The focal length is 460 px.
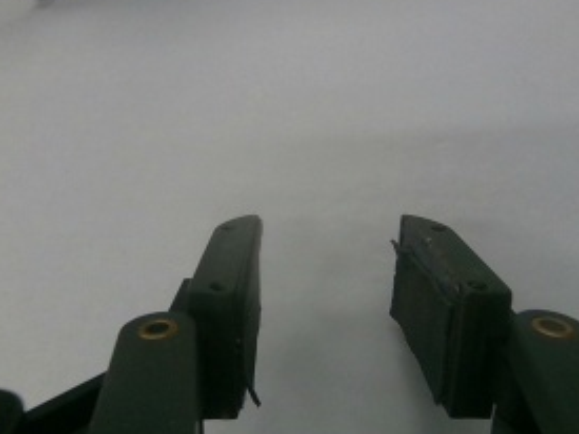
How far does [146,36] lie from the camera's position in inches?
8.24

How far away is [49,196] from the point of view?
172 millimetres

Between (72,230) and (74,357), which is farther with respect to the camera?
(72,230)

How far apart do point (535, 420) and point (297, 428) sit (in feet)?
0.21

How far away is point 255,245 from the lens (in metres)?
0.09

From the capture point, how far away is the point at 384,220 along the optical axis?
0.13 metres

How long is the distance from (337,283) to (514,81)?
0.274 feet

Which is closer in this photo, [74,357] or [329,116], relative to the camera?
[74,357]

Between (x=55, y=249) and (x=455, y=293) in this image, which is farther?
(x=55, y=249)

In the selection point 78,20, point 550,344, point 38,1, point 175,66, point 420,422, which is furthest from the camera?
point 38,1

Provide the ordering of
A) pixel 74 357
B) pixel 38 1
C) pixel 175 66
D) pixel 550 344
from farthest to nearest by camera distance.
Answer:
pixel 38 1, pixel 175 66, pixel 74 357, pixel 550 344

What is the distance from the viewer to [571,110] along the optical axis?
13.0 centimetres

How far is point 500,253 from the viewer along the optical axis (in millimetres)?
115

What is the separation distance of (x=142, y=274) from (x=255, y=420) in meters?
0.06

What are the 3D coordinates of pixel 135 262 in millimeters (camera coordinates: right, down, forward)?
(-49, 14, 145)

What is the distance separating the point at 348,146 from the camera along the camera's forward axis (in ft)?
0.48

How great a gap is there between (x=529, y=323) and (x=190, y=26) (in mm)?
188

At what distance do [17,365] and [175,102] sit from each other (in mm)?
106

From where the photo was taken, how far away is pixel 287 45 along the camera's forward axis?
179 millimetres

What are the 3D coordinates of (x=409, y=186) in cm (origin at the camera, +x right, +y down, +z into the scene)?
(3.4, -0.9, 13.2)

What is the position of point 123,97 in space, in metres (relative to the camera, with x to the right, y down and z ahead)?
(-0.069, -0.050, 0.191)

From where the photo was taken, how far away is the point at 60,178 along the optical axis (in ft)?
0.58

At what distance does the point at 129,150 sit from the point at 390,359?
4.77 inches
